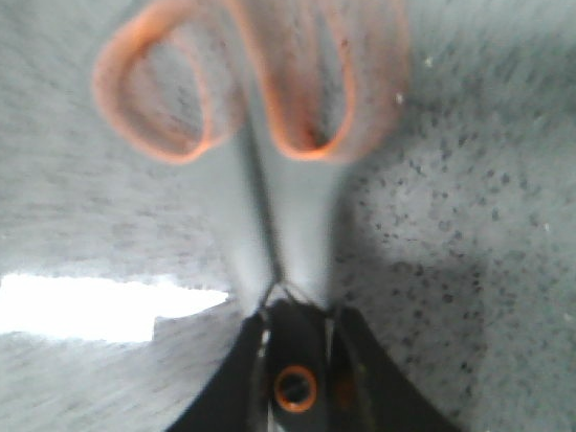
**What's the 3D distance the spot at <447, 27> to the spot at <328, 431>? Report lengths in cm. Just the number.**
11.6

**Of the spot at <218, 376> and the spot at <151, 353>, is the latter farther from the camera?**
yes

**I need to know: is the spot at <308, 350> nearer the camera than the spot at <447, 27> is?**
yes

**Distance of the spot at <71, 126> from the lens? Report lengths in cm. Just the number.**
15.0

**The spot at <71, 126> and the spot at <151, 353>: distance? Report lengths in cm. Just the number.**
7.0

